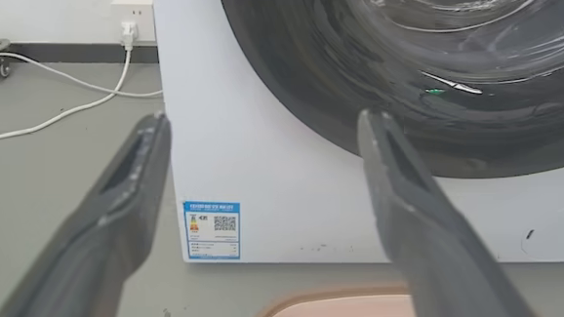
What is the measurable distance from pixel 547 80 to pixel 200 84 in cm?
33.2

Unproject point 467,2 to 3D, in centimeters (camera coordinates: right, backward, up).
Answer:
(17.9, -44.7, 15.0)

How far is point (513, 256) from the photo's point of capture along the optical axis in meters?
0.679

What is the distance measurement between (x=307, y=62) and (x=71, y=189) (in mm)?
569

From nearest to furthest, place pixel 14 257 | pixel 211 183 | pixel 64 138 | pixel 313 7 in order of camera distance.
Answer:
1. pixel 313 7
2. pixel 211 183
3. pixel 14 257
4. pixel 64 138

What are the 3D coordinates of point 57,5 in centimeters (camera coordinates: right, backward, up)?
(-51.9, -105.7, 35.1)

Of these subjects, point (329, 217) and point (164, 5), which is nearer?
point (164, 5)

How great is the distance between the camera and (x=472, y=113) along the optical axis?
1.527ft

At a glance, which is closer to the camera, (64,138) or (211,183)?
(211,183)

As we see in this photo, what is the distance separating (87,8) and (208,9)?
791mm

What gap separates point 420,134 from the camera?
0.474 m

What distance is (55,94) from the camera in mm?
1052

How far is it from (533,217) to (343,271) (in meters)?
0.257

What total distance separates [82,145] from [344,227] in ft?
1.826

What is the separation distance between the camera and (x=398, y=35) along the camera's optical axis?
0.447 m

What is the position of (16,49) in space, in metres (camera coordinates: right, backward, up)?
(-0.646, -1.123, 0.264)

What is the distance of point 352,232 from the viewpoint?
24.89 inches

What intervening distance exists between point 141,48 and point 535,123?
36.09 inches

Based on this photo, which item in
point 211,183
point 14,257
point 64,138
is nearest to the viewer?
point 211,183

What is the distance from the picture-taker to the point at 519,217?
621mm

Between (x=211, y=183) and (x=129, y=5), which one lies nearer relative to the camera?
(x=211, y=183)

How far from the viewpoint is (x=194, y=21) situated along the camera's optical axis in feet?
1.378

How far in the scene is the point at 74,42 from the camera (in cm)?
112.5
